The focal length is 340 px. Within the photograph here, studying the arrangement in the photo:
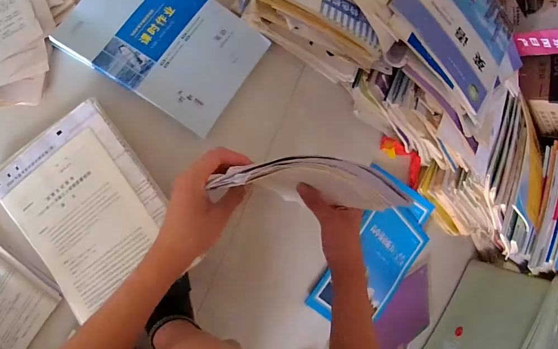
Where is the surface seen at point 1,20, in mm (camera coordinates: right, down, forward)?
(-395, -260, 352)

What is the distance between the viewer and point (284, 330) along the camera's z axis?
2.118 ft

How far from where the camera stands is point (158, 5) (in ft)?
1.58

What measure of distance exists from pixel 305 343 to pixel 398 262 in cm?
28.6

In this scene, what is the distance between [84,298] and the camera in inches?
16.32

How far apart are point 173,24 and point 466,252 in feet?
3.05

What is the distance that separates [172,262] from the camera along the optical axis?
0.33 m

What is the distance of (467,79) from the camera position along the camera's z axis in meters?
0.47

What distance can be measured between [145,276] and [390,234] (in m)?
0.58

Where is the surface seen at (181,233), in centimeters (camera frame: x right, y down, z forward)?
(-10.1, 6.0, 34.0)

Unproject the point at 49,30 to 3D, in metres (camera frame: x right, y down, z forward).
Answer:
(-0.329, -0.238, 0.401)

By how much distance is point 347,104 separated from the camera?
2.155ft

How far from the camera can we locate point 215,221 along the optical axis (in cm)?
37.1

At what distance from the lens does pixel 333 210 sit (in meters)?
0.46

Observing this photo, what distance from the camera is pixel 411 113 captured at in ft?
1.97
